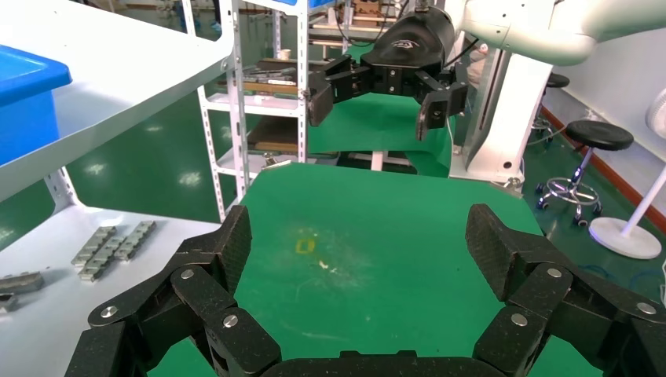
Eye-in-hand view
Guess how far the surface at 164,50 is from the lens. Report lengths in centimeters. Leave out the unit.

55

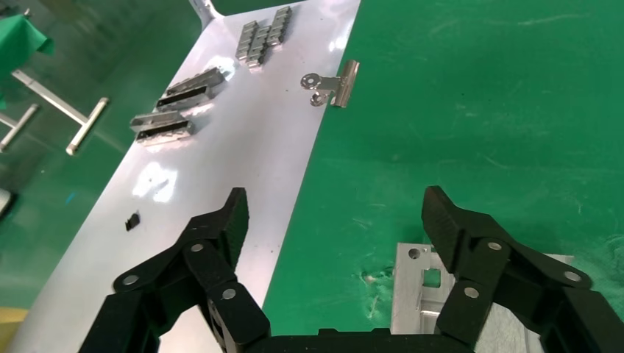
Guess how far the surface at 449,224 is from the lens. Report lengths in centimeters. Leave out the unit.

13

